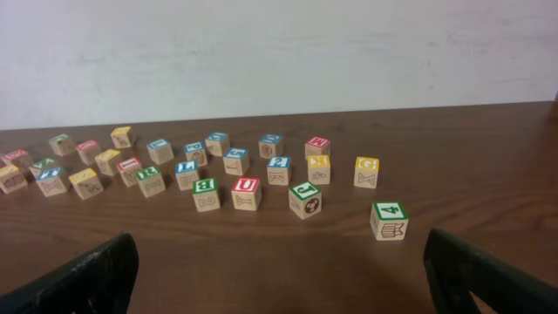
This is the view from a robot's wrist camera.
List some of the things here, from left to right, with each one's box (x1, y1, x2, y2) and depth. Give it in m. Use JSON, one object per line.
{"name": "wooden alphabet block", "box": [49, 134, 76, 156], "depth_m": 0.521}
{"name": "wooden alphabet block", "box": [69, 168, 104, 200], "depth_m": 0.401}
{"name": "wooden alphabet block", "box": [95, 149, 123, 176], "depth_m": 0.443}
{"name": "wooden alphabet block", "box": [118, 157, 142, 188], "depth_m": 0.417}
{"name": "wooden alphabet block", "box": [136, 166, 166, 198], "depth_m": 0.398}
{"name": "wooden alphabet block", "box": [147, 139, 174, 165], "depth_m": 0.469}
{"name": "wooden alphabet block", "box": [175, 160, 200, 191], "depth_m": 0.399}
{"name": "wooden alphabet block", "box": [184, 141, 208, 167], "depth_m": 0.449}
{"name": "wooden alphabet block", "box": [193, 178, 221, 212], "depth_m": 0.358}
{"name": "wooden alphabet block", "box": [205, 132, 230, 156], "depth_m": 0.473}
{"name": "wooden alphabet block", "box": [223, 147, 250, 175], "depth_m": 0.421}
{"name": "wooden alphabet block", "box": [231, 177, 262, 211], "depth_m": 0.352}
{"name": "wooden alphabet block", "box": [259, 134, 284, 159], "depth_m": 0.451}
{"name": "wooden alphabet block", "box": [267, 156, 291, 186], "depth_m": 0.392}
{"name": "wooden alphabet block", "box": [289, 182, 322, 220], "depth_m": 0.332}
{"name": "wooden alphabet block", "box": [305, 137, 330, 160], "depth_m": 0.435}
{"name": "wooden alphabet block", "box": [308, 155, 330, 185], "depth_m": 0.389}
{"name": "wooden alphabet block", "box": [354, 157, 379, 188], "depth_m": 0.376}
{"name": "wooden alphabet block", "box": [371, 202, 408, 241], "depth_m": 0.295}

